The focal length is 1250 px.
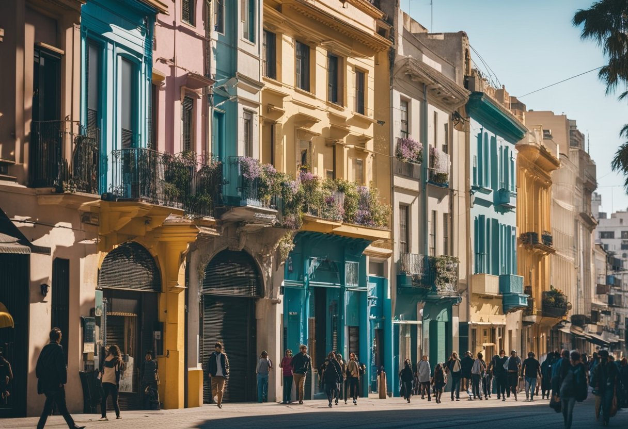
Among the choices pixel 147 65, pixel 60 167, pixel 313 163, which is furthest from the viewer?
pixel 313 163

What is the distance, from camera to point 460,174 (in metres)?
53.4

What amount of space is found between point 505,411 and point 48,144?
1456 cm

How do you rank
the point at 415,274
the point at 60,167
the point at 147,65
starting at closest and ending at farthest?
the point at 60,167, the point at 147,65, the point at 415,274

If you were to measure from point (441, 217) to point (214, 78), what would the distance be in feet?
64.6

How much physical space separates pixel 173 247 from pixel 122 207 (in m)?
3.80

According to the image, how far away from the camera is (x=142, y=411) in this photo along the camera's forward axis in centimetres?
2855

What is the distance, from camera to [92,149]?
2584cm

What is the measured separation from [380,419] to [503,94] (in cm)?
3765

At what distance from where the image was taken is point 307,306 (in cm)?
3862

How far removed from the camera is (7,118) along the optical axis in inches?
957

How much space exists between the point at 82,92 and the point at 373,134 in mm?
18928

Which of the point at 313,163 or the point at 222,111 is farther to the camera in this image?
the point at 313,163

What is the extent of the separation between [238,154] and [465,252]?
72.4ft

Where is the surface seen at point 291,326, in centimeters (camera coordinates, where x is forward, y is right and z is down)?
(3769, -70, 338)

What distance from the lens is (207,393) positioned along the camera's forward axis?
33.1 meters

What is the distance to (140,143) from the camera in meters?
29.0

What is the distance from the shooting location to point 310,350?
39.3 m

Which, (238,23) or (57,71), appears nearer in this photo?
(57,71)

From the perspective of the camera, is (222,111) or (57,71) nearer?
(57,71)

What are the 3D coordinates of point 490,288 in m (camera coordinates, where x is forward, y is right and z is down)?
(56.47, 8.02, 3.36)

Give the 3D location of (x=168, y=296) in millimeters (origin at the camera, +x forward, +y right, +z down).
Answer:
(30703, -3582, 2017)

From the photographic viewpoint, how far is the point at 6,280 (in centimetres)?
2436
